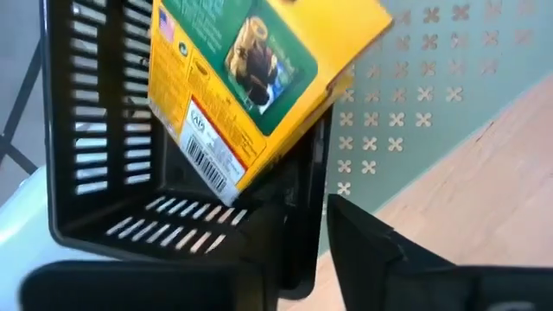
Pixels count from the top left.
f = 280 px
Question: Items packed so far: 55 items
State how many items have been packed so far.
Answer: So far, 55 items have been packed.

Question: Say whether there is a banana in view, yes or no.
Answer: No, there isn't.

Question: How far away does the point at 533,14 sit from the point where this was shot?
Answer: The photo places the point at 533,14 at a depth of 233 millimeters.

Question: The pale green perforated riser at 415,78 from the point at 533,14, distance?
Answer: The 3D distance between the pale green perforated riser at 415,78 and the point at 533,14 comes to 101 millimeters.

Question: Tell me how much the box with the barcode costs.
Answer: I can't tell the box's price from this photo.

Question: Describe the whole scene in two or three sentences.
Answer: A yellow and green box with a barcode is tilted over a black slotted plastic basket. Beside the basket are a pale green surface with rows of cross-shaped holes and a light wood-toned surface. Blurry dark gripper parts show along the bottom edge.

